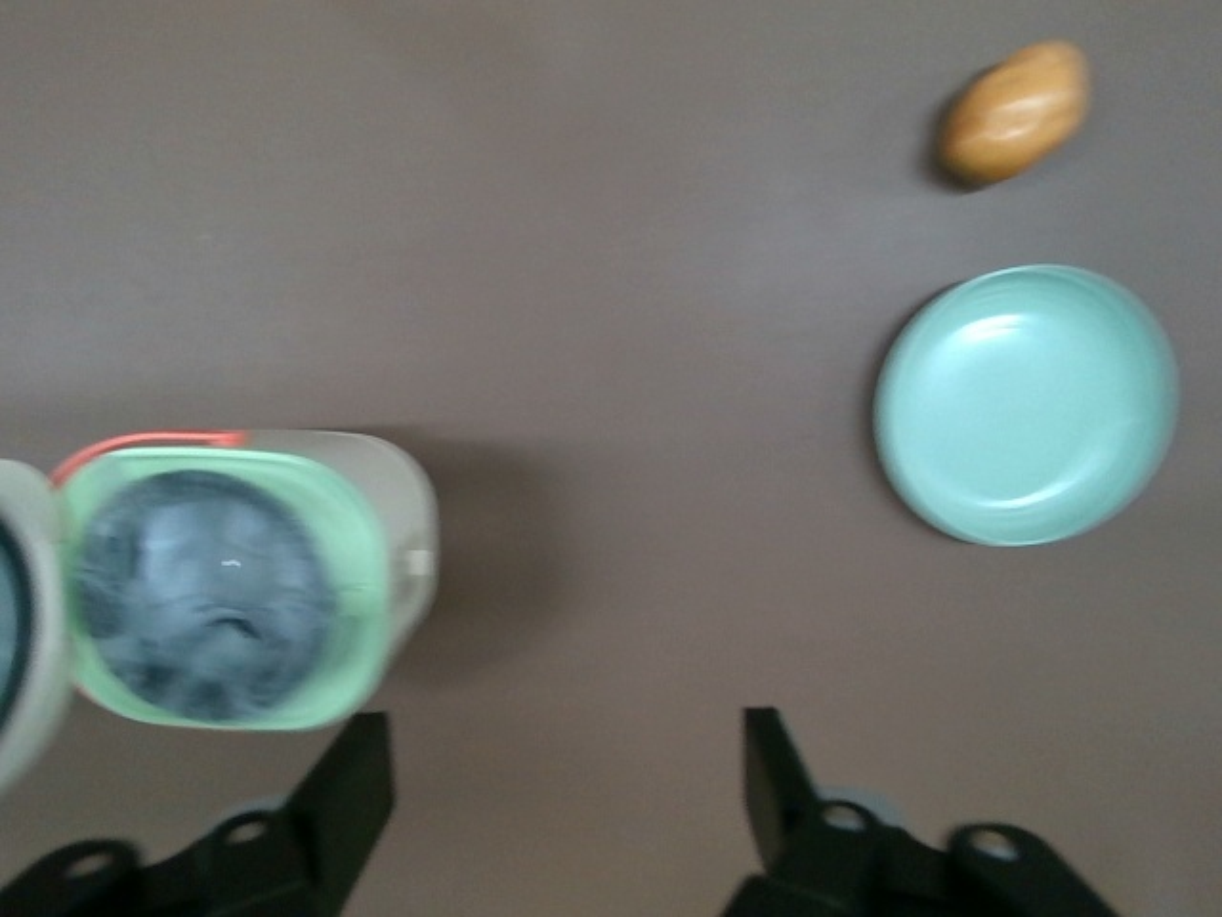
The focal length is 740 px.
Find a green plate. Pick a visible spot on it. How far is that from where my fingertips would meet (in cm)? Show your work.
Where the fingertips would meet: pixel (573, 712), depth ~ 15.5 cm
Green plate: pixel (1024, 402), depth ~ 53.0 cm
Forward = object depth - fingertip depth = 53.0 - 15.5 = 37.5 cm
Right of the fingertips ~ 30.3 cm
Down from the fingertips ~ -9.5 cm
Total distance = sqrt(forward**2 + right**2 + down**2) = sqrt(37.5**2 + 30.3**2 + (-9.5)**2) = 49.1 cm
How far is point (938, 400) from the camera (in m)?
0.530
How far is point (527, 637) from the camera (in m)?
0.572
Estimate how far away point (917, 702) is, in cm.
57.2
